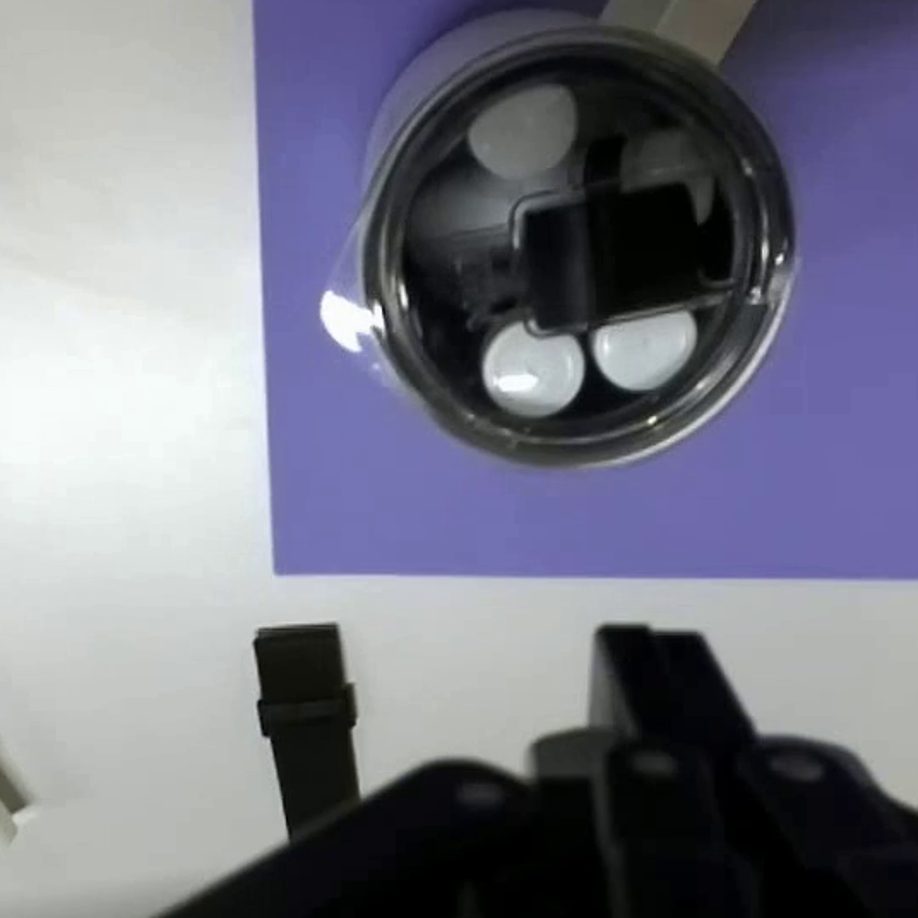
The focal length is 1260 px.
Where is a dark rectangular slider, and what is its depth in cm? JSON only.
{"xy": [637, 259], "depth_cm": 24.7}
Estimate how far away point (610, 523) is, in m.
0.378
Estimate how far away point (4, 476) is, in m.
0.364
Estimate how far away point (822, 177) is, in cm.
33.5
